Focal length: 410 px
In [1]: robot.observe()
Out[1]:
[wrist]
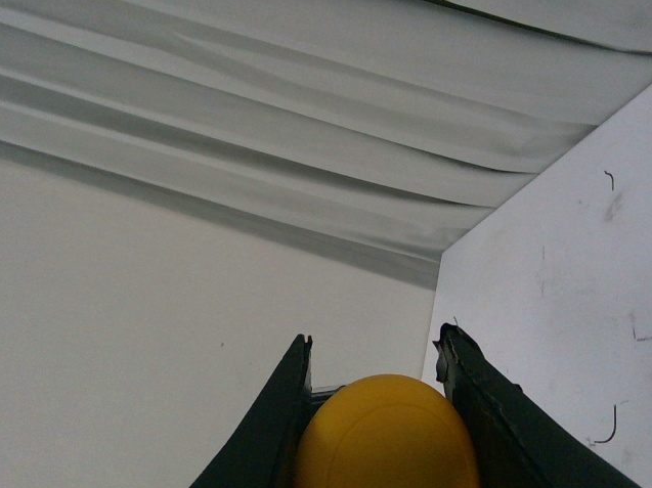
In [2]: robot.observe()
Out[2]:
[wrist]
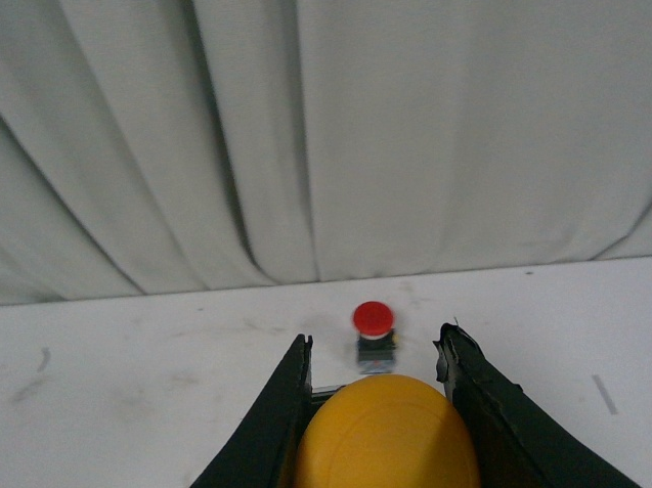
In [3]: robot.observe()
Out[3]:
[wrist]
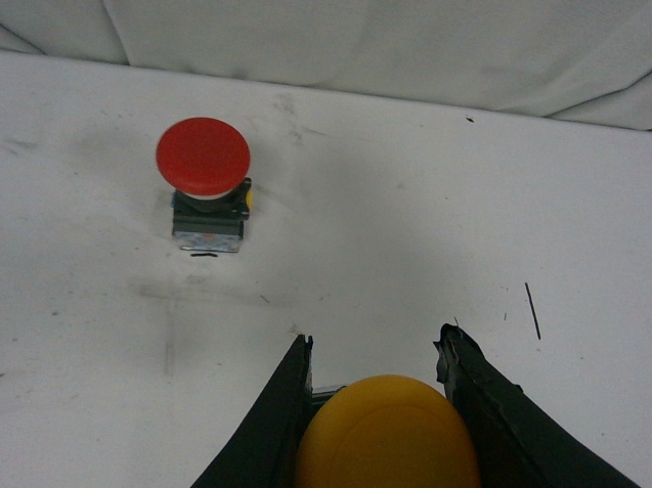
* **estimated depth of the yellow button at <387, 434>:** 0.073 m
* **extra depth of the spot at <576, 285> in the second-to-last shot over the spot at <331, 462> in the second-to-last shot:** 0.391 m
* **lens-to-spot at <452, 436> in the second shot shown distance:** 0.076 m
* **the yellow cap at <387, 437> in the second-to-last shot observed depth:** 0.073 m
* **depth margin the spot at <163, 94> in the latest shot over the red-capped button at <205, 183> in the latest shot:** 0.102 m
